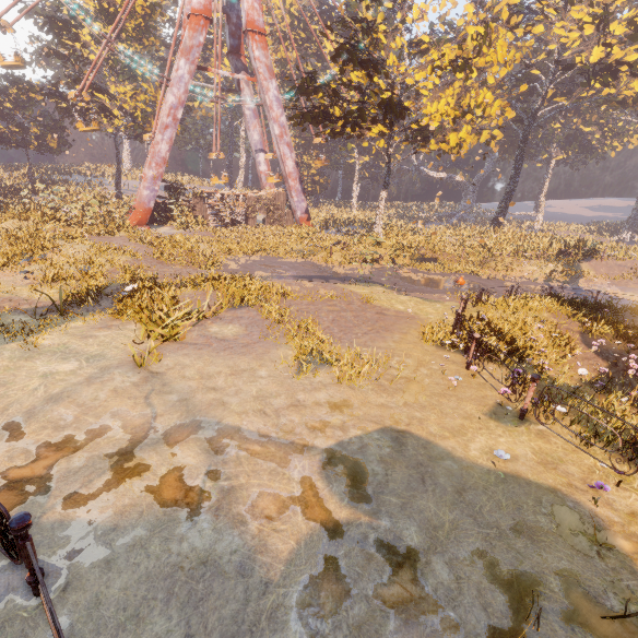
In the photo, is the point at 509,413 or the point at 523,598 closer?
the point at 523,598

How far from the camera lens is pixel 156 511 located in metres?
4.24

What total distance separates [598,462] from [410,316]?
7.06m

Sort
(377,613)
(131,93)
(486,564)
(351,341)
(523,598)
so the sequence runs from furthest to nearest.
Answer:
1. (131,93)
2. (351,341)
3. (486,564)
4. (523,598)
5. (377,613)

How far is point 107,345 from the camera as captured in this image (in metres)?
7.99

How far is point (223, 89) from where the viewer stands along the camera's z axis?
3342cm

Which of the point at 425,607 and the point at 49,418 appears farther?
the point at 49,418

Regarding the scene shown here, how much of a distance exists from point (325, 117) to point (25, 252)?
1885 centimetres

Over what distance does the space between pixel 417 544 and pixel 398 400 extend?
321 cm

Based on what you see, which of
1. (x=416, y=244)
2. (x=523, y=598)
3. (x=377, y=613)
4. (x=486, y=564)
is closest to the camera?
(x=377, y=613)

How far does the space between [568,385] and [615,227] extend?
58541 millimetres

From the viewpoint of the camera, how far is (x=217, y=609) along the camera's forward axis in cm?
332

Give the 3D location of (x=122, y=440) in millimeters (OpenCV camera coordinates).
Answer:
(-3089, 1921, 5357)

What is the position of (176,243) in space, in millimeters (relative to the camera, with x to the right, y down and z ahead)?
(-8258, -4367, 20014)

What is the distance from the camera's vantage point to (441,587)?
3750 mm

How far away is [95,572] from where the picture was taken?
11.5ft

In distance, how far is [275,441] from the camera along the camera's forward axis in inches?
222

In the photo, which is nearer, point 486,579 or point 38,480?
point 486,579

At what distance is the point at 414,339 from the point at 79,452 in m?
8.41

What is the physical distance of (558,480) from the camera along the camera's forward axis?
5.46m

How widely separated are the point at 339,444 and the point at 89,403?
4.43 m

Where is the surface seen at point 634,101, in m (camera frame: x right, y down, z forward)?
(27.26, -18.84, 31.66)

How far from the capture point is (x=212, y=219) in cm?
3066
